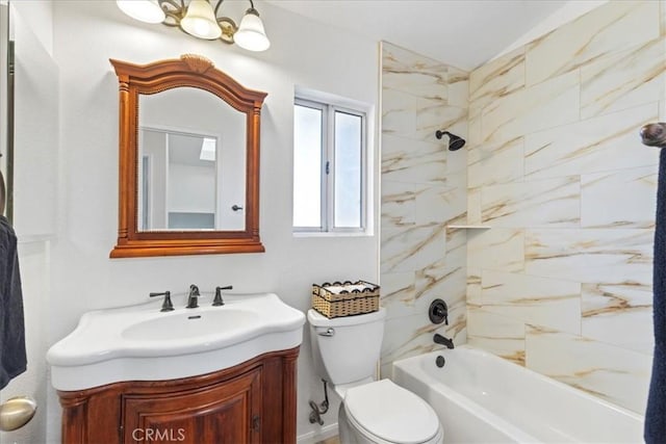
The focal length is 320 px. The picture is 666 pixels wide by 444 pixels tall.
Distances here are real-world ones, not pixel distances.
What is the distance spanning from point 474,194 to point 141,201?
210 cm

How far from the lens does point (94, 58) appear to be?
4.28ft

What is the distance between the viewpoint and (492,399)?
203cm

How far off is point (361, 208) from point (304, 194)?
0.39m

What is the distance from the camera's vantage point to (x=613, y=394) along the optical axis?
1607 mm

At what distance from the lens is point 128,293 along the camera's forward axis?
1.37 m

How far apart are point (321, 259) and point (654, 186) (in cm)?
163

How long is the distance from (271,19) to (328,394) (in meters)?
2.08

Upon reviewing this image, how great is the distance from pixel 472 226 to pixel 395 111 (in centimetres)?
97

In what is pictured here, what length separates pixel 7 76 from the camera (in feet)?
2.59

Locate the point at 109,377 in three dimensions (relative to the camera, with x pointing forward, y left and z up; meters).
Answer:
(0.94, 0.66, -0.46)

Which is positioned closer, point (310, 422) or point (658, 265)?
point (658, 265)

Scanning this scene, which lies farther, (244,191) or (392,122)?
(392,122)

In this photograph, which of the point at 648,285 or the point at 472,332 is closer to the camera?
the point at 648,285

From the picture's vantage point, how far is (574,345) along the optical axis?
69.2 inches

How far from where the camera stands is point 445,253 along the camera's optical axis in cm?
226

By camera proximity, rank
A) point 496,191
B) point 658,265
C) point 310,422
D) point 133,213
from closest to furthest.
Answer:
1. point 658,265
2. point 133,213
3. point 310,422
4. point 496,191

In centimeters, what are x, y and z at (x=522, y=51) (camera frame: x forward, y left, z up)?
(204, -122, 109)

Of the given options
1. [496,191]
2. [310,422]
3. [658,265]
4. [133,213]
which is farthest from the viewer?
[496,191]

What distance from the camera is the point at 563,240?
1.82 metres

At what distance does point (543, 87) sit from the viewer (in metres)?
1.92

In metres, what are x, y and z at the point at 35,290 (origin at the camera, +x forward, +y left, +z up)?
(1.13, 1.06, -0.24)

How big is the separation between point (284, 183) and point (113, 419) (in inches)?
46.2
